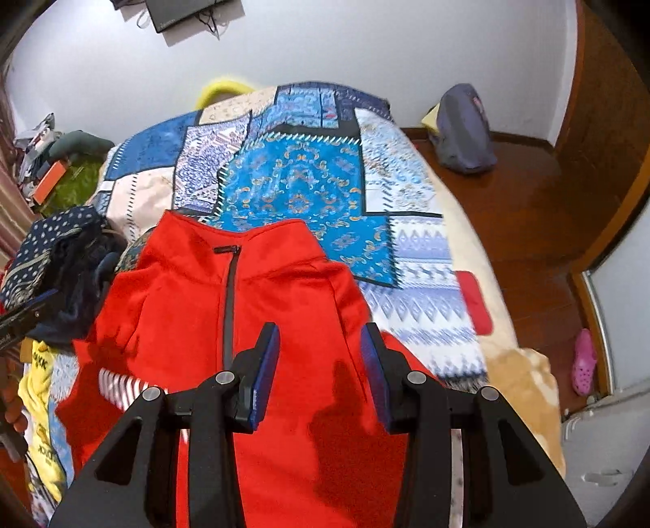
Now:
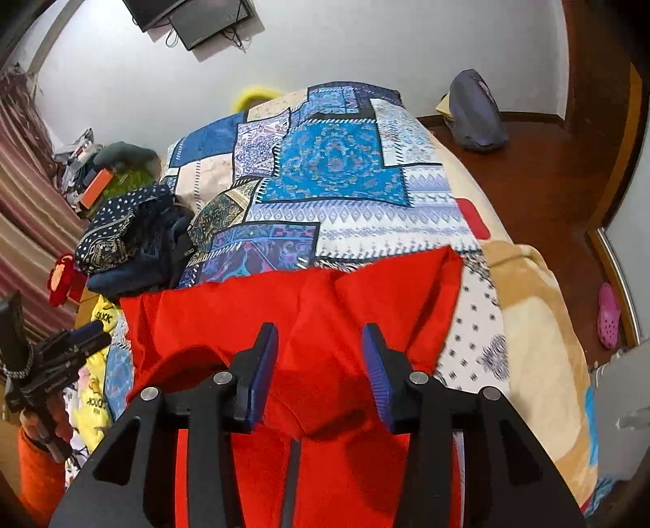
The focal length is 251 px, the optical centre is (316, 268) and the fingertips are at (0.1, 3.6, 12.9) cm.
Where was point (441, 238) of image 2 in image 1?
[437, 352]
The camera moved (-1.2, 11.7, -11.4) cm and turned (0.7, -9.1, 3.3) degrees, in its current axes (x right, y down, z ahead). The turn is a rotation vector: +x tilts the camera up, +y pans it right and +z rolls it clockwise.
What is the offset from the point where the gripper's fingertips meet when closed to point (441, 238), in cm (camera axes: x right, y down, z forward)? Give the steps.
Match in image 1: (437, 352)
Lens distortion: too large to triangulate
Depth ≈ 30.7 cm
Right of the camera ≈ 16.8 cm
Down from the camera ≈ -4.0 cm
From the fingertips = (right, down, depth) − fingertips = (16.8, -4.0, 30.7) − (0.1, 3.6, 12.9) = (16.7, -7.6, 17.8) cm
Is that point where the fingertips would close? no
